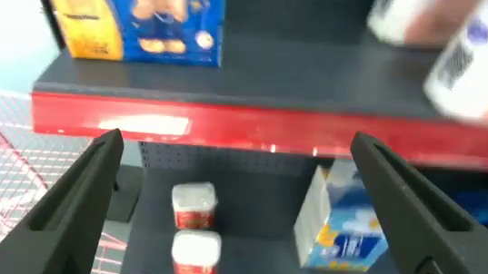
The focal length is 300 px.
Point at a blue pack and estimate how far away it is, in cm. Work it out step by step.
Position in the image: (169, 15)
Opposite edges: (119, 25), (222, 25)
Apparent size = 222 - 119 = 103 px
Physical size ≈ 10.1 cm
Distance from the camera = focal length · physical size / apparent size = 300 · 10.1 / 103 = 29.4 cm
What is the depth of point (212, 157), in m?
0.75
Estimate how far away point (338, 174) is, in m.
0.49
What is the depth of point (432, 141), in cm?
28.7
